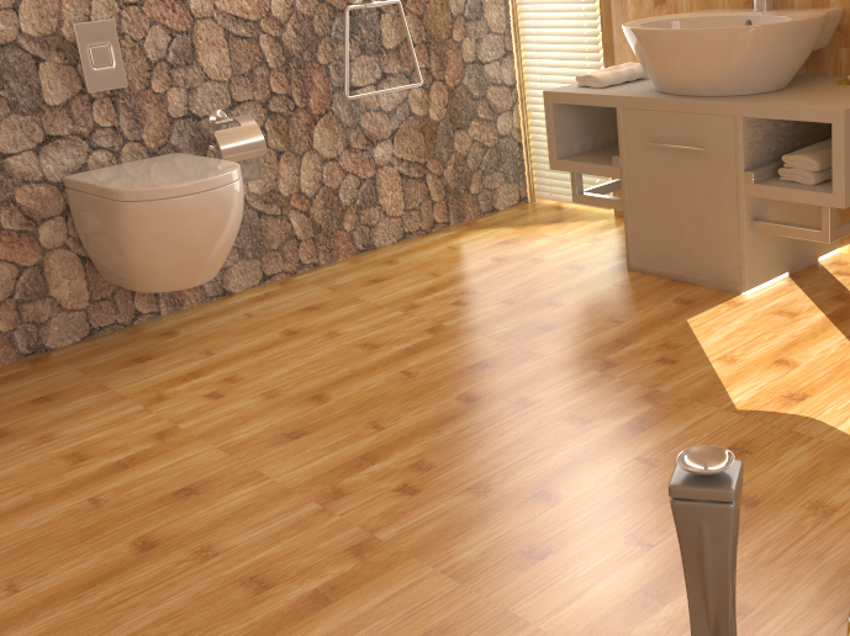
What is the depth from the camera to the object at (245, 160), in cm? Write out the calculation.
Edge pixels: (215, 149), (266, 149)
Actual size parallel to the image plane ≈ 16.1 cm
Size in the image = 266 − 215 = 51 px
Focal length ≈ 1090 px
Distance = focal length × actual size ÷ size in the image = 1090 × 16.1 ÷ 51 = 344.1 cm
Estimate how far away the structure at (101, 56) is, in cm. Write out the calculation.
Edge pixels: (93, 20), (107, 90)
Actual size parallel to the image plane ≈ 20.9 cm
Size in the image = √((107 − 93)² + (90 − 20)²) = 71 px
Distance = focal length × actual size ÷ size in the image = 1090 × 20.9 ÷ 71 = 320.9 cm
